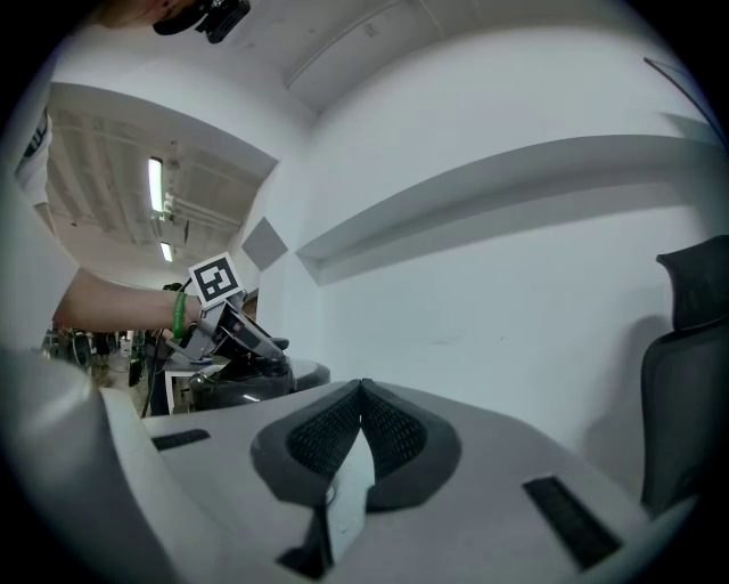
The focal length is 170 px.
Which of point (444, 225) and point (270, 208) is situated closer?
point (444, 225)

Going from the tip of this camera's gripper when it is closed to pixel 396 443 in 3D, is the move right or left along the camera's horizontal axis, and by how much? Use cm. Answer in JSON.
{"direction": "right", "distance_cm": 2.4}

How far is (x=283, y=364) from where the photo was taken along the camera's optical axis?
22.0 centimetres

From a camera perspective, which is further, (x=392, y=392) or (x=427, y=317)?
(x=427, y=317)

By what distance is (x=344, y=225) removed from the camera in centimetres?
60.7

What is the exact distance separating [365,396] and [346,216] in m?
0.591

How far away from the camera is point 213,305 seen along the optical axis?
0.613 ft

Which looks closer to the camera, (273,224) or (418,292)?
(418,292)

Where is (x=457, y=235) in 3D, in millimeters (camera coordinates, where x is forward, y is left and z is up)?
(489, -294, 183)

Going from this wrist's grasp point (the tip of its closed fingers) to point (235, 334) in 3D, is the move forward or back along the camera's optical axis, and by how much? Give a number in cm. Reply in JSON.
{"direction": "forward", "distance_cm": 10.2}

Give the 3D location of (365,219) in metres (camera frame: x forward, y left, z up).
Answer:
(0.581, -0.003, 0.262)

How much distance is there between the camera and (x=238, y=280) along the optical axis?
214mm

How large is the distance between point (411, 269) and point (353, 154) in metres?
0.582

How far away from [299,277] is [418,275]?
21.74 inches

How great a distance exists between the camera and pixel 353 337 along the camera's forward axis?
67.8 cm

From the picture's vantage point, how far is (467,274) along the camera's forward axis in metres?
0.457

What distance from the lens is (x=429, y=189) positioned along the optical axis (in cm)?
43.9

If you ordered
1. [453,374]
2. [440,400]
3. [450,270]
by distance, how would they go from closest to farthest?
[440,400]
[453,374]
[450,270]

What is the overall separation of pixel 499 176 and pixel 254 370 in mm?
705

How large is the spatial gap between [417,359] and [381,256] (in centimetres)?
40.0

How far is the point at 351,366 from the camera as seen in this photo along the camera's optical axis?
2.164 ft

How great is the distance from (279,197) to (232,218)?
2.281 m

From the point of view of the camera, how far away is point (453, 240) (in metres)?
0.495

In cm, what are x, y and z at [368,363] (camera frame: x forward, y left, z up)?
(61.3, -1.6, -26.1)

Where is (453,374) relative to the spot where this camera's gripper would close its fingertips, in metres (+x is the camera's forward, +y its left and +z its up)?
(0.323, -0.262, -0.178)

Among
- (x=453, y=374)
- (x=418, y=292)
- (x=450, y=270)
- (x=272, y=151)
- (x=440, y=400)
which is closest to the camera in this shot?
(x=440, y=400)

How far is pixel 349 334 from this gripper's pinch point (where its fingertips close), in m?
0.605
